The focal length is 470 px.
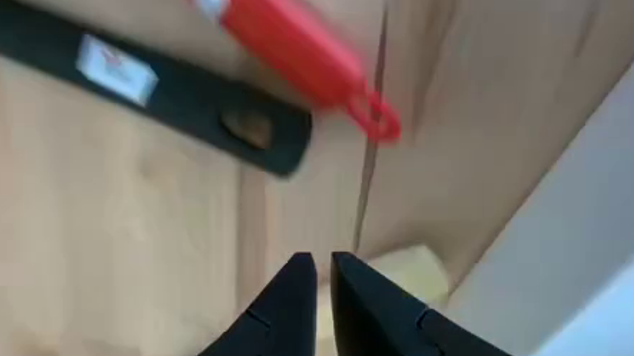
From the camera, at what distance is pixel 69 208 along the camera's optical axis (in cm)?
17.5

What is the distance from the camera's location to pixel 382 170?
157 millimetres

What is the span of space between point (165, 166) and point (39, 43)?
0.183 feet

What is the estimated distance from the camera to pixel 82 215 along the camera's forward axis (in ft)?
0.575

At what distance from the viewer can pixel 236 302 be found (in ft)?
0.602

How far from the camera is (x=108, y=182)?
16.8cm

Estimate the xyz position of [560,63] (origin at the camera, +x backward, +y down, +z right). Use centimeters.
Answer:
(-13.9, -3.3, 6.9)

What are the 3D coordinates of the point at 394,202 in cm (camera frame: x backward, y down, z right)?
(-16.1, 0.8, 2.6)

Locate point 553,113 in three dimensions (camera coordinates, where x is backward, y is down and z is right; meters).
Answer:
(-0.145, -0.019, 0.070)

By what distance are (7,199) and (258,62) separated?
118 millimetres

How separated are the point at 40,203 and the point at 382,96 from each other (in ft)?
0.447

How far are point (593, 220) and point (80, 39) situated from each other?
0.166m

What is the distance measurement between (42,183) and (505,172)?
0.546 feet

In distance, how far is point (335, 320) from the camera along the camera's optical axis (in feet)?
0.324

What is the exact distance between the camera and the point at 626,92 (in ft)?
0.460

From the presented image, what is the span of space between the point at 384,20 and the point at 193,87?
0.061 metres

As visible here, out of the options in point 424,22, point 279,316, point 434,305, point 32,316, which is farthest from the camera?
point 32,316

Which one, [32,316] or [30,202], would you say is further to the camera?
[32,316]

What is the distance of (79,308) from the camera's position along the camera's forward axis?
7.63 inches

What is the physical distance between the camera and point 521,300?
0.538 feet

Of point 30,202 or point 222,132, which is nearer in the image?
point 222,132

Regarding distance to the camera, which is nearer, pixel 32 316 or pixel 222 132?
pixel 222 132

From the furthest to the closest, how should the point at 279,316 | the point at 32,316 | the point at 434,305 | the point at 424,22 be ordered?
the point at 32,316
the point at 434,305
the point at 424,22
the point at 279,316
